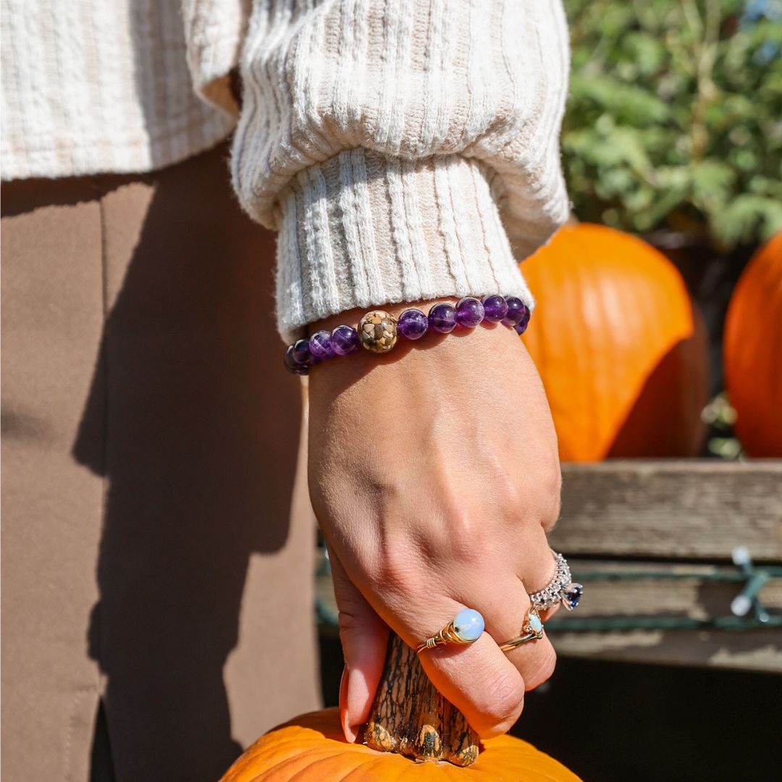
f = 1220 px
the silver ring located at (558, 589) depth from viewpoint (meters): 0.373
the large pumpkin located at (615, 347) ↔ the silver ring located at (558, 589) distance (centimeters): 47.7
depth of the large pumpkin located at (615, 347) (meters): 0.831
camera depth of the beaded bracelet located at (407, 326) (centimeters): 36.0
